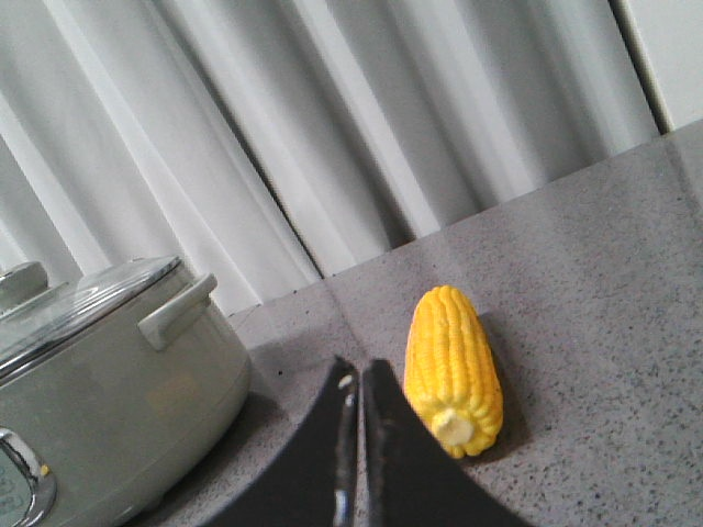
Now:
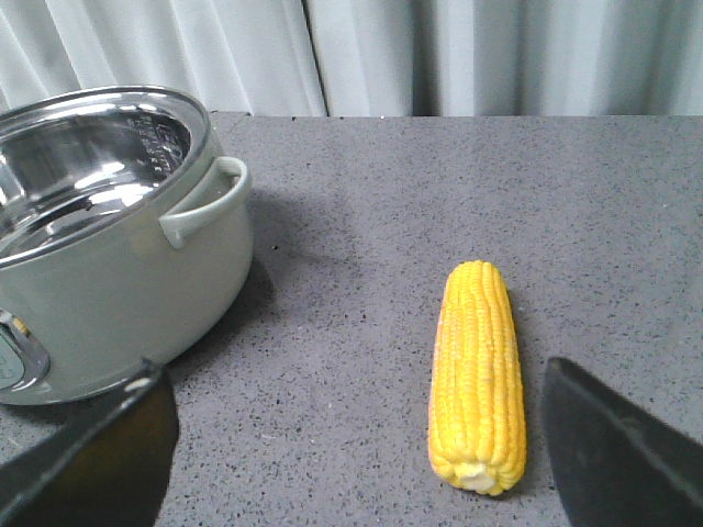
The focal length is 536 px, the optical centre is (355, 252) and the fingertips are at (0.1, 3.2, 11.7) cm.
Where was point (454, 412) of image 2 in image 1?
[415, 375]
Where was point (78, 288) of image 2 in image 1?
[70, 398]
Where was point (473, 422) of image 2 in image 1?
[430, 372]
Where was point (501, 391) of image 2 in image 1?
[456, 346]
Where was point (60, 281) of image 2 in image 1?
[54, 392]
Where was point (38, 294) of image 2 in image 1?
[35, 410]
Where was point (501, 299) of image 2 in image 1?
[456, 299]
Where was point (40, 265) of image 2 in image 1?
[31, 378]
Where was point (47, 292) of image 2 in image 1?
[43, 406]
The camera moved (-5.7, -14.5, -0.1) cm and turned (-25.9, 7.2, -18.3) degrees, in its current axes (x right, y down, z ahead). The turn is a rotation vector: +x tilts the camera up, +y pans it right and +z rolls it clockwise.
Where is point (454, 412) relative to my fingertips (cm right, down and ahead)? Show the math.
In image 1: (415, 375)
Lens distortion: small
Without the rotation = (415, 375) rotated by (25.9, -7.2, 18.3) degrees = (345, 134)
Parallax in y = 134 − 412 = -278 px
Pixels from centre = 134 − 252 = -118 px
Depth = (focal length × move down − pixels from centre × move ahead) ÷ parallax = (536 × (-14.5) − (-118) × (-0.1)) ÷ (-278) = (-7772 − 11.8) ÷ (-278) = -7783.8 ÷ (-278) = 28.0 cm
Right of the camera = (x − centre x) × depth ÷ focal length = (454 − 355) × 28.0 ÷ 536 = 5.2 cm
Down from the camera = (y − centre y) × depth ÷ focal length = (412 − 252) × 28.0 ÷ 536 = 8.4 cm
Offset = (right, down, depth) − fingertips = (5.2, 8.4, 28.0) − (0.1, 3.2, 11.7) = (5.1, 5.2, 16.3) cm
Is that point where the fingertips would close? no
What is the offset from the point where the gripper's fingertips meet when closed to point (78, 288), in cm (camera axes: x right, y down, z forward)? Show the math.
In image 1: (70, 398)
Lens distortion: small
Without the rotation = (70, 398) rotated by (25.9, -7.2, 18.3) degrees = (-25, 37)
Parallax in y = 37 − 288 = -251 px
Pixels from centre = 37 − 252 = -215 px
Depth = (focal length × move down − pixels from centre × move ahead) ÷ parallax = (536 × (-14.5) − (-215) × (-0.1)) ÷ (-251) = (-7772 − 21.5) ÷ (-251) = -7793.5 ÷ (-251) = 31.0 cm
Right of the camera = (x − centre x) × depth ÷ focal length = (78 − 355) × 31.0 ÷ 536 = -16.0 cm
Down from the camera = (y − centre y) × depth ÷ focal length = (288 − 252) × 31.0 ÷ 536 = 2.1 cm
Offset = (right, down, depth) − fingertips = (-16.0, 2.1, 31.0) − (0.1, 3.2, 11.7) = (-16.1, -1.1, 19.3) cm
Is that point where the fingertips would close? no
